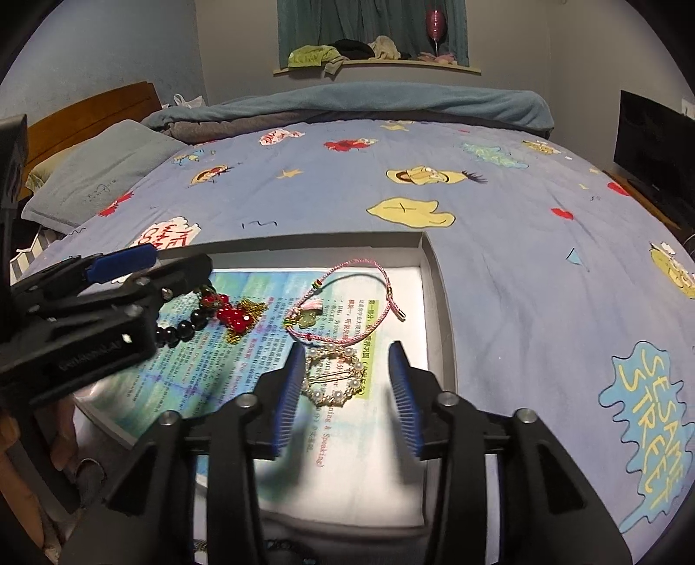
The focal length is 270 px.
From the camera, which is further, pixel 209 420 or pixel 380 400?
pixel 380 400

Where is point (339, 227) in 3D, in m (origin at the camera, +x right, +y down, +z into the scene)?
(-0.005, -0.061, 0.284)

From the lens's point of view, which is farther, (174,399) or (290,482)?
(174,399)

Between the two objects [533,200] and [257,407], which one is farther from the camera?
[533,200]

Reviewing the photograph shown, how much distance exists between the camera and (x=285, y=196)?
0.374 m

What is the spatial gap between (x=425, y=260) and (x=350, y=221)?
0.125 meters

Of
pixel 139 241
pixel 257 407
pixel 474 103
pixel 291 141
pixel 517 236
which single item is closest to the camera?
pixel 257 407

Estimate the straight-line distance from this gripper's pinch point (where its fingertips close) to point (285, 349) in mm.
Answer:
63

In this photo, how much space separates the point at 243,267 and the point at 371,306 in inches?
5.12

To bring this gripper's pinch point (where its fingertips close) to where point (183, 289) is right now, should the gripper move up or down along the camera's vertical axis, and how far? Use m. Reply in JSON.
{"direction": "up", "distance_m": 0.034}

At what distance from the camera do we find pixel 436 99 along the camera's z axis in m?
0.771

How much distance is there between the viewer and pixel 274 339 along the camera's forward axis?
18.4cm

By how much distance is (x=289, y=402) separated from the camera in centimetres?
8.6

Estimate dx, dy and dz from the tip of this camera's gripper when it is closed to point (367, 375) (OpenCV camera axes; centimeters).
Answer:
(1.3, 1.8, 2.4)

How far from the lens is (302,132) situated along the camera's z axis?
75.7cm

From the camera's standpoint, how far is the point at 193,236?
1.055ft

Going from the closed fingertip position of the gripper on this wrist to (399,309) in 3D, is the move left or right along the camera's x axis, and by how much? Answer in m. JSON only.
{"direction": "right", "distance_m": 0.038}

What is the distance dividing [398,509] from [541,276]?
21.5cm

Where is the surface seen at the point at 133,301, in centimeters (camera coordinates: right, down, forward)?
(-8.4, 0.7, 8.2)

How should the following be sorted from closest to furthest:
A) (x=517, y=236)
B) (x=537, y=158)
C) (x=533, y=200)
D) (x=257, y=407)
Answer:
(x=257, y=407)
(x=517, y=236)
(x=533, y=200)
(x=537, y=158)

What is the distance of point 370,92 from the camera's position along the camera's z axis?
82.3 cm

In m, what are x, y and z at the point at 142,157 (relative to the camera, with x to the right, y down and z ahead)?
(-0.768, -0.486, 0.713)

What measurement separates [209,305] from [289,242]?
87 mm

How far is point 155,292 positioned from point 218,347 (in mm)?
99

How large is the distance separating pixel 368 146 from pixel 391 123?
33.5cm

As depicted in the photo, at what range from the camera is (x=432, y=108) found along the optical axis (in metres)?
0.784

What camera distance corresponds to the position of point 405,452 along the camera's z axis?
11.5cm
